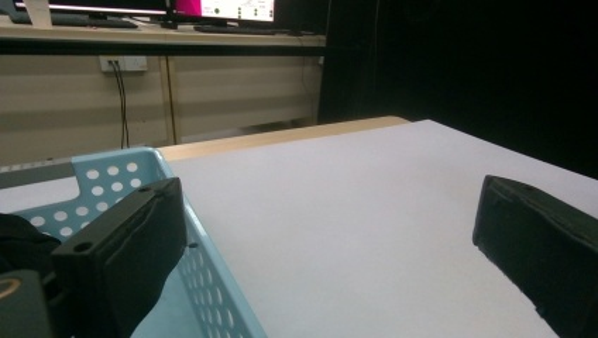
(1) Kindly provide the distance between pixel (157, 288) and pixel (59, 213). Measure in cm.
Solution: 23.9 centimetres
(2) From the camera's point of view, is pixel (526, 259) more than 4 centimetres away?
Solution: yes
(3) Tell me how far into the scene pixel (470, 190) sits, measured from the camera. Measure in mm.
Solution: 438 millimetres
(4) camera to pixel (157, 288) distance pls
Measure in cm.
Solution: 7.4 centimetres
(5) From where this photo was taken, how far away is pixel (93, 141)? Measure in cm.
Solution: 130.9 centimetres
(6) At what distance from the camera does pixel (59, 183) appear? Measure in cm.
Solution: 35.9 centimetres
